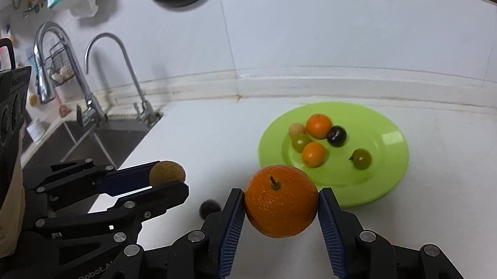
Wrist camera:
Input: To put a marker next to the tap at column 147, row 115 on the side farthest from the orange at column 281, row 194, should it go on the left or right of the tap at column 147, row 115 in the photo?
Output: left
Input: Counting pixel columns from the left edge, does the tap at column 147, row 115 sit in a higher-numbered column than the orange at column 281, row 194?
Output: no
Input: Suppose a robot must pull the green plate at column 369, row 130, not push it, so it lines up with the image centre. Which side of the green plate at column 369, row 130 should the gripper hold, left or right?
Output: left
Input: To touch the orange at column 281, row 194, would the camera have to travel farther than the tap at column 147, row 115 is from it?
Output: no
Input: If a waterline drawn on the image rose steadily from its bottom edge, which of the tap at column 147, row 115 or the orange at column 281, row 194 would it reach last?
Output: the tap
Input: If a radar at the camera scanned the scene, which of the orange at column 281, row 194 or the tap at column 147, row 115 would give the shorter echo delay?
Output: the orange
